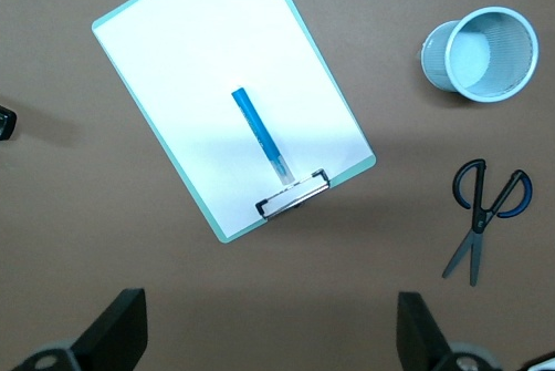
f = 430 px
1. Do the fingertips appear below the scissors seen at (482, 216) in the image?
Yes.
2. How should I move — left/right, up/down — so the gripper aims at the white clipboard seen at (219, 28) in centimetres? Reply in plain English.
Jog 8.5cm to the left and 15.8cm up.
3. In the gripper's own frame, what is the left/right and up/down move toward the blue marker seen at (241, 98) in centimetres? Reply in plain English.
Needs 5.9cm to the left and 7.7cm up to point at the blue marker seen at (241, 98).
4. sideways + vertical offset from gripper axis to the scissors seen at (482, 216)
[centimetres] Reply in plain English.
The alignment correction needed for the scissors seen at (482, 216) in gripper coordinates is 23.5cm to the right and 6.8cm down.
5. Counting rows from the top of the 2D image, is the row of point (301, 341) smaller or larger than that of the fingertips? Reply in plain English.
The row number is larger for point (301, 341).
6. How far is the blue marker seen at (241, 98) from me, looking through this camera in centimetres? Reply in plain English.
49.9cm, roughly.
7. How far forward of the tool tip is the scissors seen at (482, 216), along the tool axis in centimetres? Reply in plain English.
It's 35.6cm.
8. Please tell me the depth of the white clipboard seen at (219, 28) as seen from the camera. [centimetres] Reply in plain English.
About 49.9cm from the camera.
